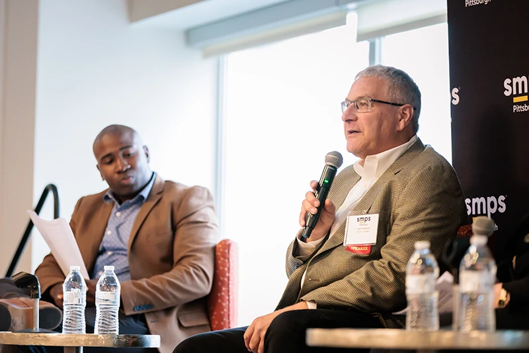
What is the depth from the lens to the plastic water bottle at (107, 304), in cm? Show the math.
Edges: (109, 265), (106, 334)
Actual span parallel to the image plane ≈ 27.3 cm
Span in the image = √((109 − 106)² + (334 − 265)²) = 69 px
Focal length ≈ 1460 px
Distance = focal length × actual span / span in the image = 1460 × 27.3 / 69 = 577.7 cm
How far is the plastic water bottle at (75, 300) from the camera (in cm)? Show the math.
Edges: (74, 265), (74, 333)
Actual span parallel to the image plane ≈ 27.4 cm
Span in the image = 333 − 265 = 68 px
Distance = focal length × actual span / span in the image = 1460 × 27.4 / 68 = 588.3 cm
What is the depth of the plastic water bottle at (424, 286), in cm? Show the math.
Edges: (422, 241), (422, 331)
Actual span parallel to the image plane ≈ 20.5 cm
Span in the image = 331 − 241 = 90 px
Distance = focal length × actual span / span in the image = 1460 × 20.5 / 90 = 332.6 cm
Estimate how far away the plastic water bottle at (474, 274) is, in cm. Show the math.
Edges: (477, 217), (475, 331)
Actual span parallel to the image plane ≈ 25.3 cm
Span in the image = √((477 − 475)² + (331 − 217)²) = 114 px
Distance = focal length × actual span / span in the image = 1460 × 25.3 / 114 = 324.0 cm
